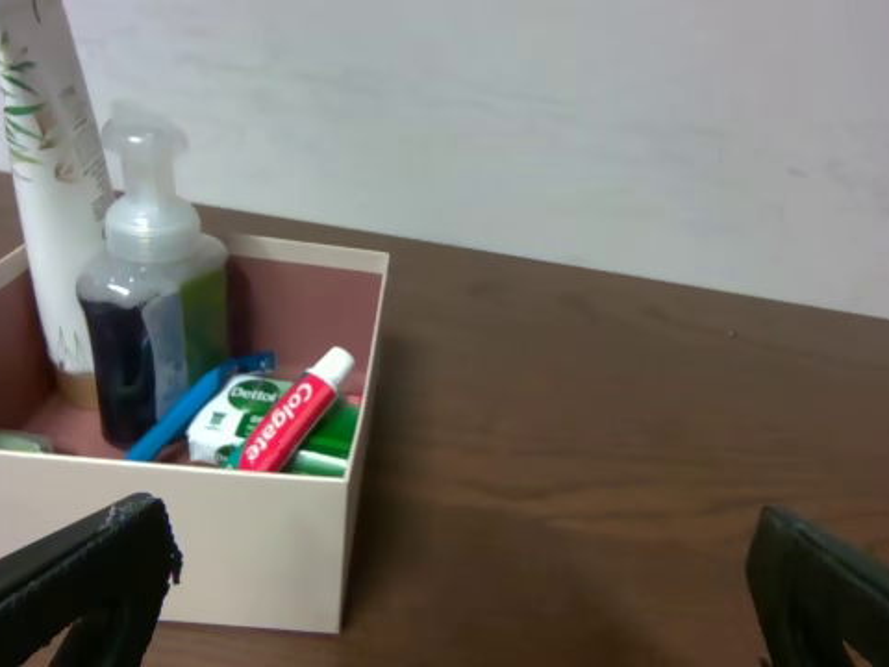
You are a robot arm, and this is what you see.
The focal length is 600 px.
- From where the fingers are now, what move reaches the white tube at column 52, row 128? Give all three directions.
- You'd move 17.4 cm left, 4.4 cm up and 19.7 cm forward.
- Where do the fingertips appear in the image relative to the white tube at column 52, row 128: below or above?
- In the image, the fingertips are below the white tube at column 52, row 128.
